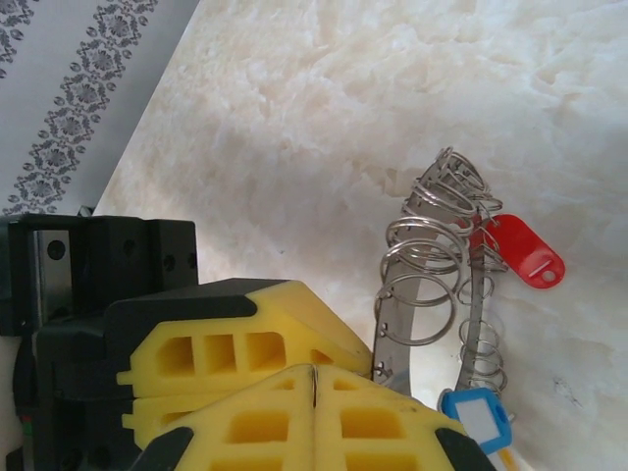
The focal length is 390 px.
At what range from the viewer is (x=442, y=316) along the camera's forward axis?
0.806ft

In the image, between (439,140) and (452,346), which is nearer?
(452,346)

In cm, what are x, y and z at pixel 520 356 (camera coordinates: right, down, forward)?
(11.5, 6.5, 21.3)

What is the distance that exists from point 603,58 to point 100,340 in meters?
0.291

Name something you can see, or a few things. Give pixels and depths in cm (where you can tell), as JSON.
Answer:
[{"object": "blue key", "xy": [476, 417]}, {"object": "red key", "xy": [525, 253], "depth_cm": 20.7}, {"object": "grey keyring", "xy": [399, 345]}]

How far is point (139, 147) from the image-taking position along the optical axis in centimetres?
60.3

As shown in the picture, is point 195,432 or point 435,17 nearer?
point 195,432

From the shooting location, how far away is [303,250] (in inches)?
13.12

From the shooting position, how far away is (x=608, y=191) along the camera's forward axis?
8.14 inches

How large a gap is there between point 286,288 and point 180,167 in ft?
1.439

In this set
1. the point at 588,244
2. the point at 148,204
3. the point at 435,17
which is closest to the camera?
the point at 588,244

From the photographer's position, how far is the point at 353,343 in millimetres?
113

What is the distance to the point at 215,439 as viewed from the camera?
0.061 metres

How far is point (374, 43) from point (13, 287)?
33.1 centimetres

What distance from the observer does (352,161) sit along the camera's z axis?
32.5 centimetres

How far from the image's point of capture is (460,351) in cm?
23.2

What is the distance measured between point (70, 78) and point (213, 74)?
0.265 meters

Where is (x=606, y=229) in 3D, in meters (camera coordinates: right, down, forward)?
(0.155, -0.006, 0.203)
